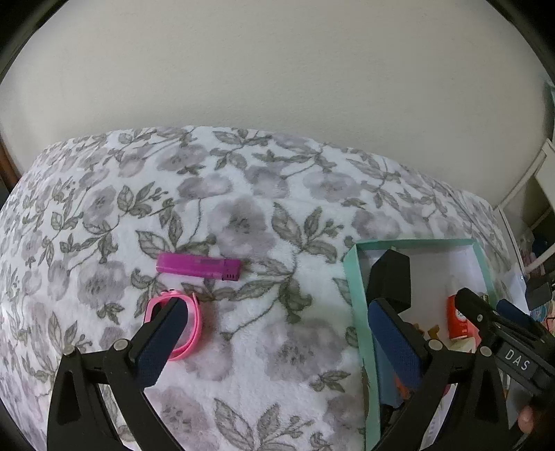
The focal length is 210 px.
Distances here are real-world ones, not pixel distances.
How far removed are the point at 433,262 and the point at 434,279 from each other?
0.079ft

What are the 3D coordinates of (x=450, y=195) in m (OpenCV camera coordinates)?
(0.326, -0.080, 0.297)

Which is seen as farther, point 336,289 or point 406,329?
point 336,289

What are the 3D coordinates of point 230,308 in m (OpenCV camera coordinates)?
(-0.039, 0.059, 0.171)

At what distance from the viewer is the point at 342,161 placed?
290 mm

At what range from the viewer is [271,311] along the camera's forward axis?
173 millimetres

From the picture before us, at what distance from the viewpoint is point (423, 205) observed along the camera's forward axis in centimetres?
26.8

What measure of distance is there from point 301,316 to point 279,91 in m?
0.312

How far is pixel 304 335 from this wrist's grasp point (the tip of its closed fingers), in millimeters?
62

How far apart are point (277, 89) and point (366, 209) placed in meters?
0.225

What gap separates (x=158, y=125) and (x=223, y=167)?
0.710ft

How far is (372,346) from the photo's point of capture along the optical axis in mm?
135

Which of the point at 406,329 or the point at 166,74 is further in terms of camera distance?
the point at 166,74

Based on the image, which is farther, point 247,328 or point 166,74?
point 166,74

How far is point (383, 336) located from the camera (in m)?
0.087

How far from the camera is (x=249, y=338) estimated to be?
159 mm

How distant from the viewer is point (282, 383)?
5.58 inches

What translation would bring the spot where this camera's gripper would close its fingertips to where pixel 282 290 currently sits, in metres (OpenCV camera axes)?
(0.005, 0.011, 0.053)

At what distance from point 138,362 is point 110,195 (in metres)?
0.262

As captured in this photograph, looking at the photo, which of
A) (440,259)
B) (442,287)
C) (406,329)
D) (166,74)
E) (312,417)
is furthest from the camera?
(166,74)

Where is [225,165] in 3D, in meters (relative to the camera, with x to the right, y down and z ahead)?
(-0.066, -0.095, 0.261)

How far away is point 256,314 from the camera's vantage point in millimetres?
170

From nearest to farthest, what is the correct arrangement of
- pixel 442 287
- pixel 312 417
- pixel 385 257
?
pixel 312 417 → pixel 385 257 → pixel 442 287

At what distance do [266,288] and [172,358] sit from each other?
0.332ft

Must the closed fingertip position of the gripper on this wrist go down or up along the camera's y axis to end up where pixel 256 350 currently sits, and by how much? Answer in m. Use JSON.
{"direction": "down", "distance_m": 0.055}

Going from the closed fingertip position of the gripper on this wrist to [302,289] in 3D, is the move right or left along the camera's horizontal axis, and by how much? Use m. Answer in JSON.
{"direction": "right", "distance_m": 0.023}

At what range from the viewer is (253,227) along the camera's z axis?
0.214 metres
